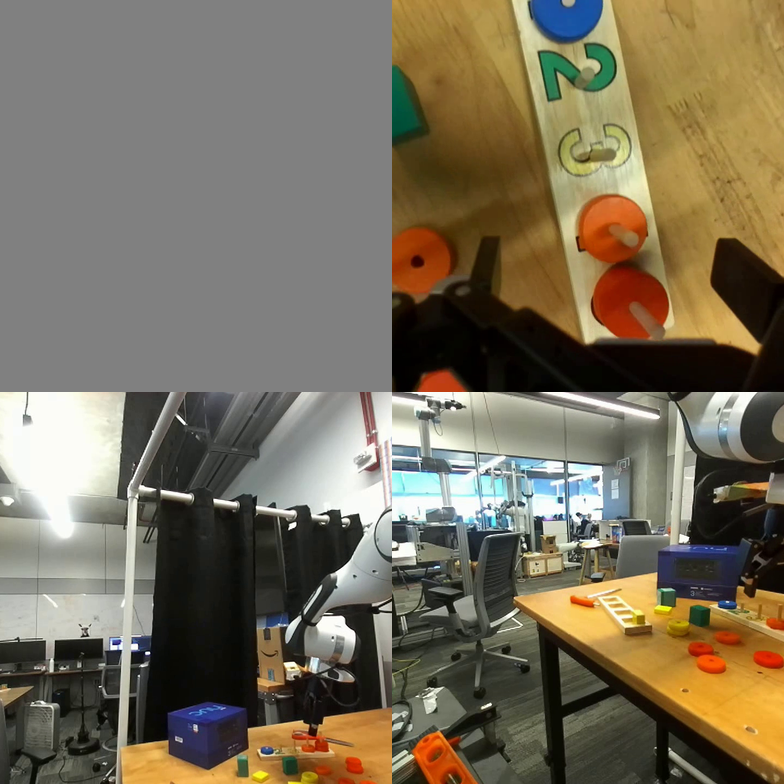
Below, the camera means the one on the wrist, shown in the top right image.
What does the orange disc @ 606,231 measure across? [cm] No need to be exact. -> 4
At what distance from the camera does the wooden rack @ 584,116 appear? [cm] No need to be exact. -> 22
How far is the light tan table @ 488,185 away from the orange disc @ 606,231? [cm] No need to be exact. -> 7
